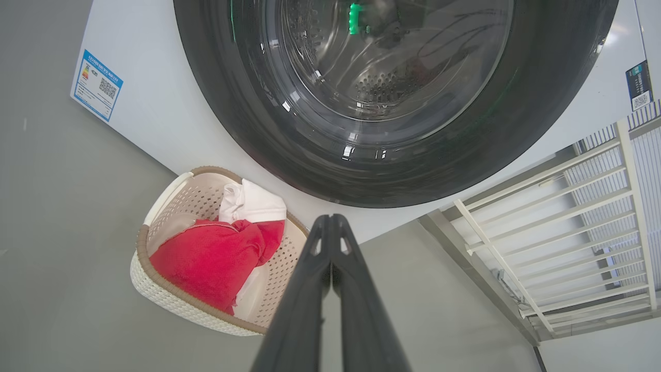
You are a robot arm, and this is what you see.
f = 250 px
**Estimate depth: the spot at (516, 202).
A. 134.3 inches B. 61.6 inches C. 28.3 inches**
B

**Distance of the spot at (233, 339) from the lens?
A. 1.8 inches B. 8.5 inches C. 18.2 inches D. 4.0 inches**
C

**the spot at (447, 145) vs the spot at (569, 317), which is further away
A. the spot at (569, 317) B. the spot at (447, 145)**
A

